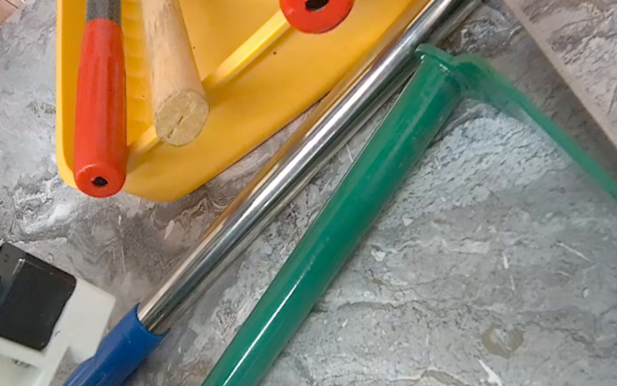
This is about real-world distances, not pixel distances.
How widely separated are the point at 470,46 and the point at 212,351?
0.202m

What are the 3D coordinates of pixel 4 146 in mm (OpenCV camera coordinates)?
(-363, -50, 591)

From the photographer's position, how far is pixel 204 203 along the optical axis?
0.342m

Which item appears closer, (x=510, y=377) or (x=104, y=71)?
(x=510, y=377)

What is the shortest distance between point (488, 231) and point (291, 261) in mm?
89

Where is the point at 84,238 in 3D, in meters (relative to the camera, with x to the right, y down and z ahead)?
(-0.189, 0.036, 0.418)

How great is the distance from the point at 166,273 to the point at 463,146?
20.4cm

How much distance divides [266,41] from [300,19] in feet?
0.159

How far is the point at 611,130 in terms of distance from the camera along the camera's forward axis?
0.704 feet

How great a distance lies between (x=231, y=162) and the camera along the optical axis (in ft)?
1.060

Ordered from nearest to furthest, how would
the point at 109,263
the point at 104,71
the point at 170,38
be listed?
the point at 170,38, the point at 104,71, the point at 109,263

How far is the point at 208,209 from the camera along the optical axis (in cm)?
34.0

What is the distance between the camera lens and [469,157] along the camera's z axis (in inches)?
9.61

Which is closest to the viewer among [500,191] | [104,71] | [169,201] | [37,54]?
[500,191]

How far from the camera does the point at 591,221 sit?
207 millimetres

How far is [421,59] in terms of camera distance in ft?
0.836

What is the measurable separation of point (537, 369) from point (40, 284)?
7.51 inches

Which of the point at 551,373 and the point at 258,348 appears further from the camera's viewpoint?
the point at 258,348

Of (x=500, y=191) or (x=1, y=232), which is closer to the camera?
(x=500, y=191)

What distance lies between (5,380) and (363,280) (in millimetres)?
162

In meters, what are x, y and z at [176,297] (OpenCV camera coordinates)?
(-0.081, 0.059, 0.305)

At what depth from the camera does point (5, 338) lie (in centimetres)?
18.4

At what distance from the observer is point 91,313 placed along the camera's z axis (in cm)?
20.5
